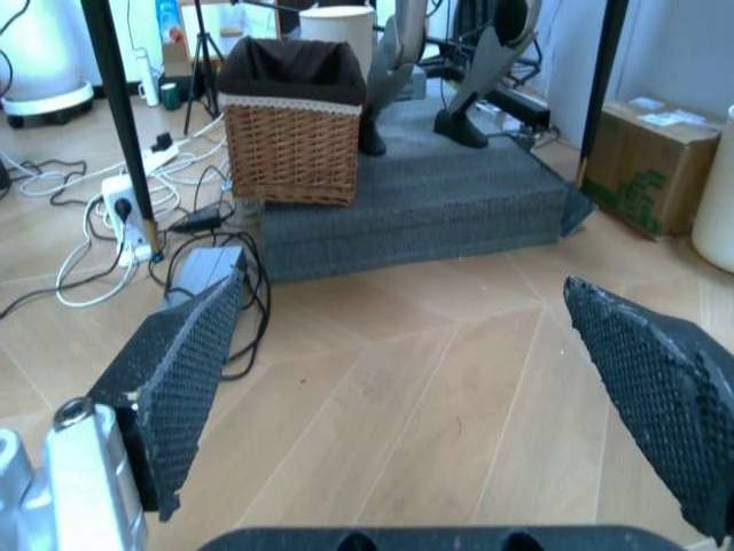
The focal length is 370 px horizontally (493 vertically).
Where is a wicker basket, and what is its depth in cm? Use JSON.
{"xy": [291, 146], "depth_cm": 84.3}
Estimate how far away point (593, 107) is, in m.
1.046
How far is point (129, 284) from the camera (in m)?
0.936
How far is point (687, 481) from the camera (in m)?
0.079
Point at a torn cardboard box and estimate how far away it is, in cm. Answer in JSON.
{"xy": [654, 152], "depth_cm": 94.7}
